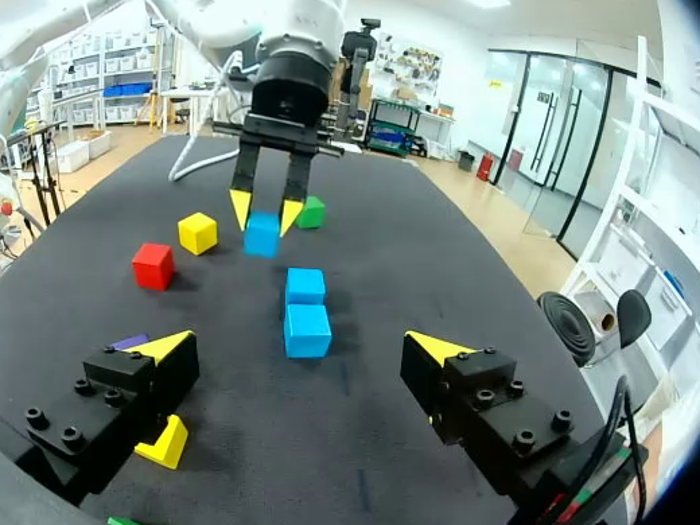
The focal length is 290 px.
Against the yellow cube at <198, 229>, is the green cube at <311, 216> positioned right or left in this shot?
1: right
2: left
1: right
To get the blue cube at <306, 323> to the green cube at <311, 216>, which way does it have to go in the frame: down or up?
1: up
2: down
1: up
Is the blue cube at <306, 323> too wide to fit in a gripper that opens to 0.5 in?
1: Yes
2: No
1: Yes
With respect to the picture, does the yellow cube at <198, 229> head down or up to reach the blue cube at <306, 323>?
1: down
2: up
1: down
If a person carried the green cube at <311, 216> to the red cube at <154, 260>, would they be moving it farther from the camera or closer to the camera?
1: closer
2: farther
1: closer
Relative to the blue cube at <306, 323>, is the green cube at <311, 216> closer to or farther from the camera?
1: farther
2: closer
1: farther
